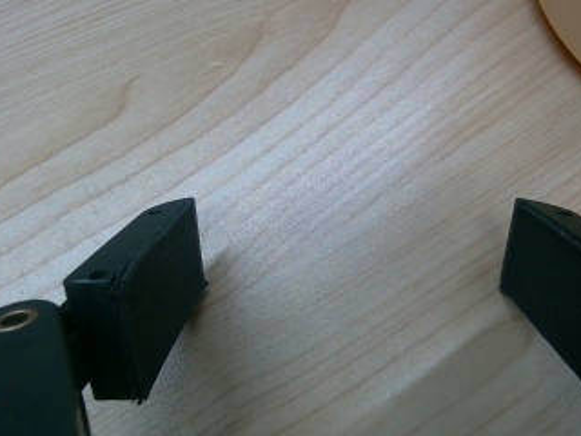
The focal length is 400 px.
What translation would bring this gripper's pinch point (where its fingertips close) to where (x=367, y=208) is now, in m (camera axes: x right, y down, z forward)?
(0.004, -0.010, 0.001)

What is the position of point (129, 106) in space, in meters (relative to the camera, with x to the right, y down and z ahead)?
(-0.054, -0.038, 0.138)

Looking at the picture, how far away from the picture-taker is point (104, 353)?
67 mm

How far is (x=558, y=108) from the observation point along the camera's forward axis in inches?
4.89

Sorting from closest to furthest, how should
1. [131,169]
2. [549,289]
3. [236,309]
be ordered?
[549,289] < [236,309] < [131,169]

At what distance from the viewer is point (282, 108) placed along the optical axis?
0.132 metres

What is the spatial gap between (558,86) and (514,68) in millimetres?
16

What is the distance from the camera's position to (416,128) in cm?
12.5

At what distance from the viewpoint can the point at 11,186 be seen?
126 millimetres

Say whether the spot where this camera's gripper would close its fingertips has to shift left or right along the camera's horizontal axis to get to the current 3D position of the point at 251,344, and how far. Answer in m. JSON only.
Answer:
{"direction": "left", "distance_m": 0.028}

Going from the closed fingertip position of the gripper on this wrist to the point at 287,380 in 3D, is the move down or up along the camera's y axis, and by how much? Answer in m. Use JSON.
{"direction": "down", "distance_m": 0.032}

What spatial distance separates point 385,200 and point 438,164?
0.021 metres

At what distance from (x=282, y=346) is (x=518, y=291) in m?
0.059

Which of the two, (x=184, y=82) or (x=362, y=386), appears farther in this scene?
(x=184, y=82)

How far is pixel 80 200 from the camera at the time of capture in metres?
0.122

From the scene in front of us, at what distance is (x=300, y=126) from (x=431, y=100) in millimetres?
45

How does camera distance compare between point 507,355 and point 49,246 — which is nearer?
point 507,355

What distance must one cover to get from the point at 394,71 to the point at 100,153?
4.01 inches

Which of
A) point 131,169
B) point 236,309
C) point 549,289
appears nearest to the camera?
point 549,289

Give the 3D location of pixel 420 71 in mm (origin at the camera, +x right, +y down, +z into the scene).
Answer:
(46, -51, 135)

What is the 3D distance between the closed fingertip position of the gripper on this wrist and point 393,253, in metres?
0.011

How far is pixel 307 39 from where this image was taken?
146 millimetres

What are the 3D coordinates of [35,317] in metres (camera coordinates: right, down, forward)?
(-0.039, 0.015, 0.064)

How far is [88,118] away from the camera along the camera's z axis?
0.136 m

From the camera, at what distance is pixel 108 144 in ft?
0.430

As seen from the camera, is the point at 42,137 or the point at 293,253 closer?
the point at 293,253

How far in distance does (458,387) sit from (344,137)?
0.078 metres
